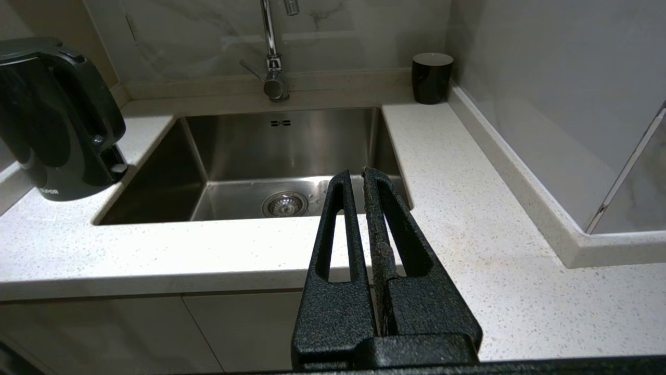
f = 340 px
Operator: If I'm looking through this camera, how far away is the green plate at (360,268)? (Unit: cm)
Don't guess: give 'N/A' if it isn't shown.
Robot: N/A
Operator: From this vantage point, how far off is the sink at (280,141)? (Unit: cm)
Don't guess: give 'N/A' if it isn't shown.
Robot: Somewhere near 84.5 cm.
